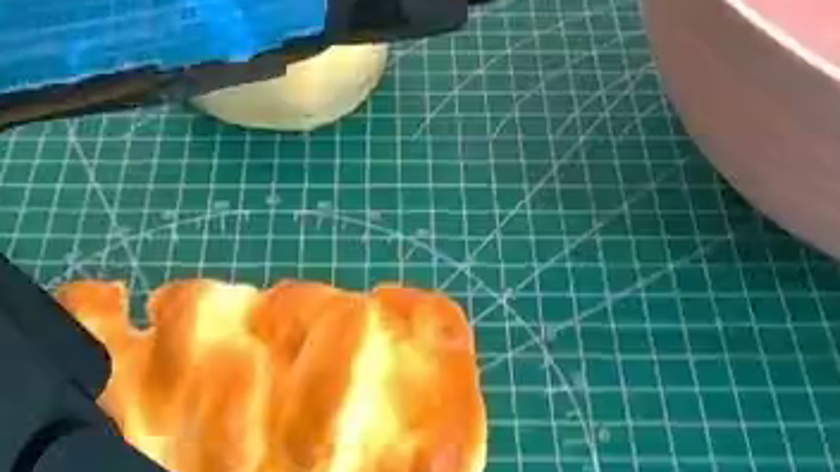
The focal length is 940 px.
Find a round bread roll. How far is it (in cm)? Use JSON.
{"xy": [325, 87], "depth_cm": 28.9}
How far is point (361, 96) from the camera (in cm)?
30.5
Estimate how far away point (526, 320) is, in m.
0.26
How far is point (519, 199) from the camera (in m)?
0.29
